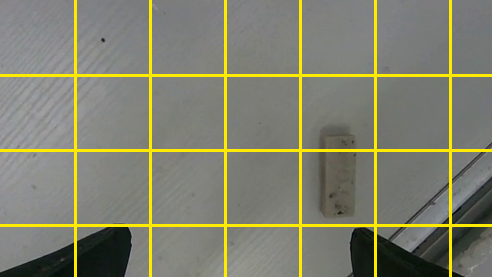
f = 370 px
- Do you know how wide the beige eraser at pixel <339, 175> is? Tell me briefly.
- 0.9 in wide.
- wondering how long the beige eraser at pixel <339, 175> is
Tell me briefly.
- About 2.2 in.
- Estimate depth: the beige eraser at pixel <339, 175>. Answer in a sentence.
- The camera is 9.3 in from the beige eraser at pixel <339, 175>.
